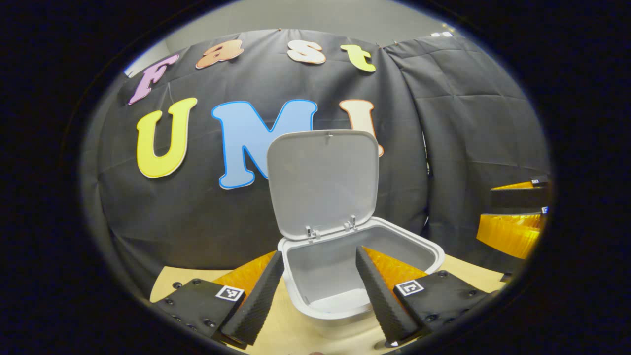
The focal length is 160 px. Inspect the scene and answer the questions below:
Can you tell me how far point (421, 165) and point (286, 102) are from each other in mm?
654

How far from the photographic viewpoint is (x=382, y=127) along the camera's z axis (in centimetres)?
63.0

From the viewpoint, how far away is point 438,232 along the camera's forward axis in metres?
0.616

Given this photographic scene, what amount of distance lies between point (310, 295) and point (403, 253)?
0.992ft

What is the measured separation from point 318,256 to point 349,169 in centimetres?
20.7

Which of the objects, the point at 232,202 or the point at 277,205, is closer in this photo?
the point at 277,205

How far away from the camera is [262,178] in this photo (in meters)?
0.531

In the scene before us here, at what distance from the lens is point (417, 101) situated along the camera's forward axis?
1.954 feet

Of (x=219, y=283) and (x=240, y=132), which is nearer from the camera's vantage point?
(x=219, y=283)

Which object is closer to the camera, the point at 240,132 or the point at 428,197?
the point at 240,132

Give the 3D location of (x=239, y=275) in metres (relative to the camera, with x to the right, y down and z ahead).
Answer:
(-0.060, 0.086, 0.095)

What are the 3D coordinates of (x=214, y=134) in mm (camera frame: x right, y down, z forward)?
(-341, -182, 440)

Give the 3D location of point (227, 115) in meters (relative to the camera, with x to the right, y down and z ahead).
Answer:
(-0.294, -0.255, 0.435)

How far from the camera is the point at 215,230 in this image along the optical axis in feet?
1.550

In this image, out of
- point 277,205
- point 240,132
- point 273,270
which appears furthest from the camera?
point 240,132

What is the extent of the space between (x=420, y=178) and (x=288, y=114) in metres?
0.638

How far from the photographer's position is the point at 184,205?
1.365ft

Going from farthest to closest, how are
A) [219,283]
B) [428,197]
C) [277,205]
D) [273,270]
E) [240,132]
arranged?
[428,197] → [240,132] → [277,205] → [273,270] → [219,283]

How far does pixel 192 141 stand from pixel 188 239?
1.375ft

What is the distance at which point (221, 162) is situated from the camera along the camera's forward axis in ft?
1.523

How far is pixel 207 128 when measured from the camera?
0.426m

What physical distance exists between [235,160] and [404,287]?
53.8 centimetres

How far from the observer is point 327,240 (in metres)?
0.283
